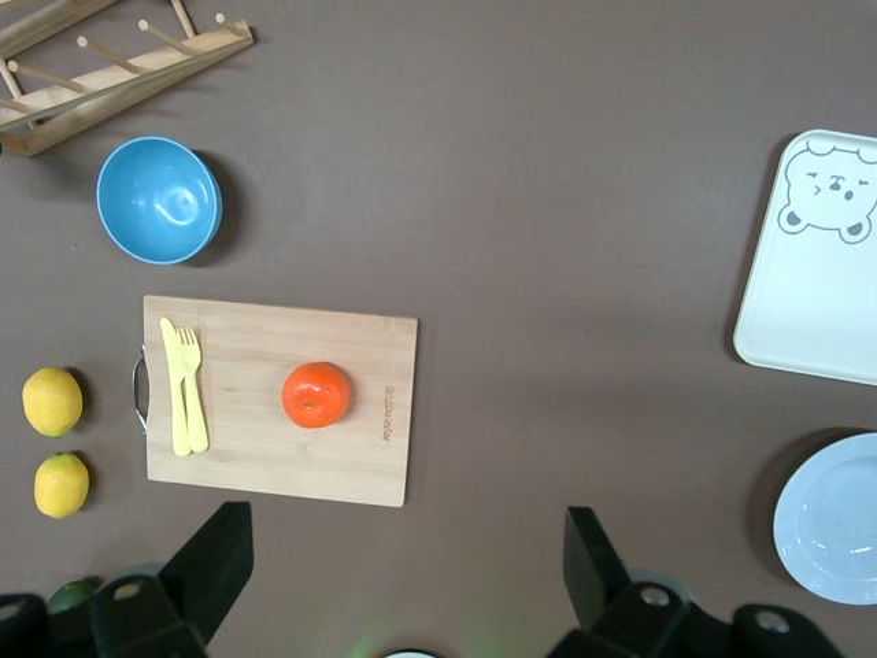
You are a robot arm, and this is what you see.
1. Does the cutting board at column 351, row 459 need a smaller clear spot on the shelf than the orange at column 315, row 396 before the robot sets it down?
No.
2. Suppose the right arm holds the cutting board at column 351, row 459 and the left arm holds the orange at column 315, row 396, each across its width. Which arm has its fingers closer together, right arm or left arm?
Left arm.
